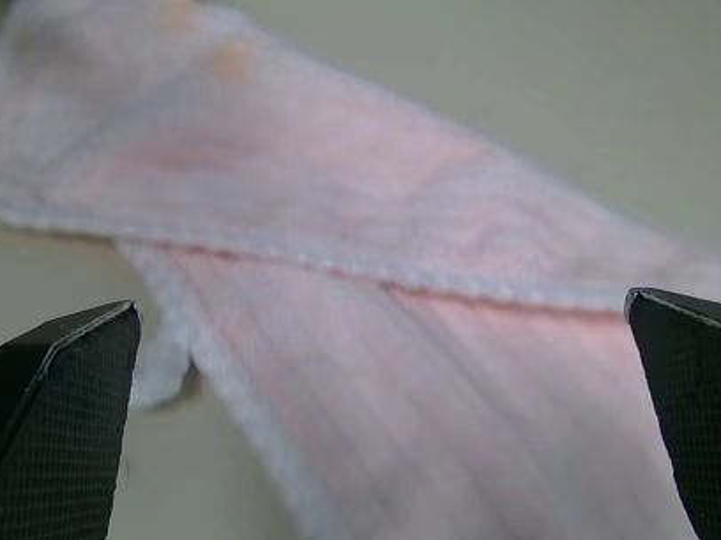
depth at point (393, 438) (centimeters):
19.5
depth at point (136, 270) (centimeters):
22.4
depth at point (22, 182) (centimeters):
24.7
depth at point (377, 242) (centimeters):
24.6
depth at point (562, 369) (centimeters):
21.9
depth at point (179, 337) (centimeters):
20.8
